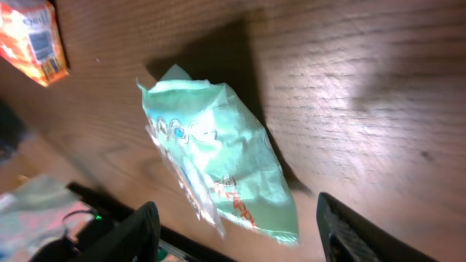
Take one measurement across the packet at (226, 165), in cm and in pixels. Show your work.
Real size ≈ 11.2 cm
Endpoints: (169, 69), (268, 235)
Apparent size = sqrt((268 - 169)^2 + (235 - 69)^2) = 193 px
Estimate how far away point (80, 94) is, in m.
0.236
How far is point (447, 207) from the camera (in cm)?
10.7
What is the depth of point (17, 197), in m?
0.910
